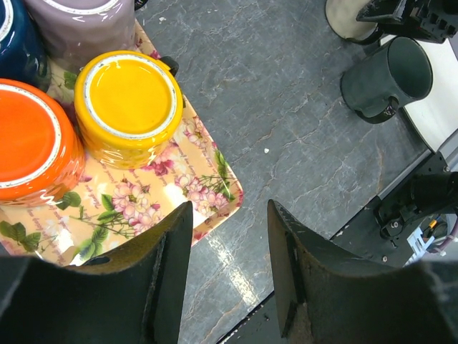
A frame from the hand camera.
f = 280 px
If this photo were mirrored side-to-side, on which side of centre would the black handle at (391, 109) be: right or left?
left
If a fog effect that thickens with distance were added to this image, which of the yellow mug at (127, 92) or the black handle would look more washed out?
the black handle
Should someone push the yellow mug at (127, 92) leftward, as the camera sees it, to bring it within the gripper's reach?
no
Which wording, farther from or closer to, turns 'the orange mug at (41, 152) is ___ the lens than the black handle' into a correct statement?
closer to
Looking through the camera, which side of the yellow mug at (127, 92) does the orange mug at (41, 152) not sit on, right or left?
right
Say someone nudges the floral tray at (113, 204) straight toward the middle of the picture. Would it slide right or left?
right
